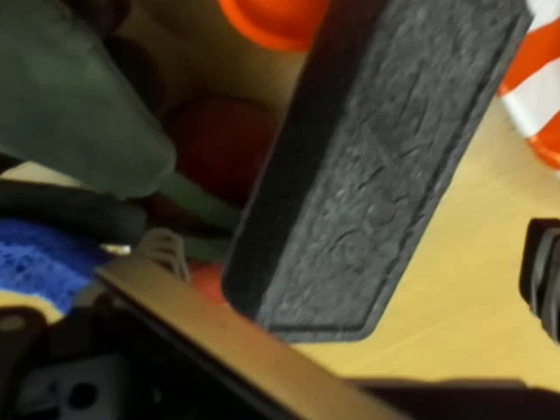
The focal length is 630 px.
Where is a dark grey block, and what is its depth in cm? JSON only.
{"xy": [423, 28], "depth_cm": 16.3}
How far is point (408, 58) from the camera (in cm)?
16.6
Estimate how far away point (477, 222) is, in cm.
32.5
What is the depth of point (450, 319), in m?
0.37
